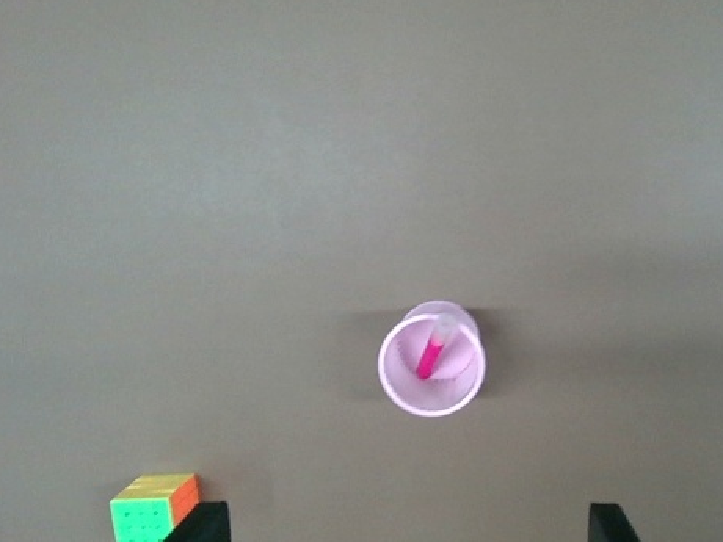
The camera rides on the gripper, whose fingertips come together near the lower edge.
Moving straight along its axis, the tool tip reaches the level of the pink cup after 415 mm.
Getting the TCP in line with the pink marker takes 3 mm to the right and 9 mm up.
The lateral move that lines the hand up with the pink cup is 13 mm to the right.
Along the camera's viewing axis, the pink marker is 551 mm out.
